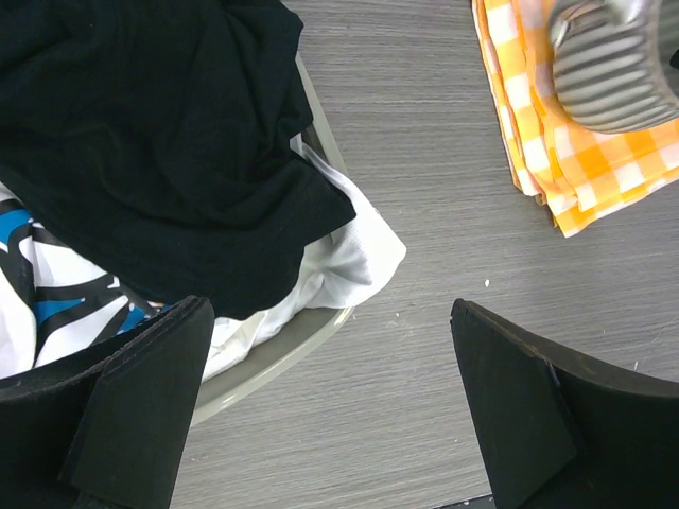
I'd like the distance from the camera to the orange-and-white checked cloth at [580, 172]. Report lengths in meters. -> ~0.327 meters
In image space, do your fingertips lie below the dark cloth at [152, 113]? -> Yes
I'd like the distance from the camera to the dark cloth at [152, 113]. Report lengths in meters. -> ~0.209 meters
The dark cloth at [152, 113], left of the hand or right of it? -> Left
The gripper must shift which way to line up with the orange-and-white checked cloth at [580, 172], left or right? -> Right
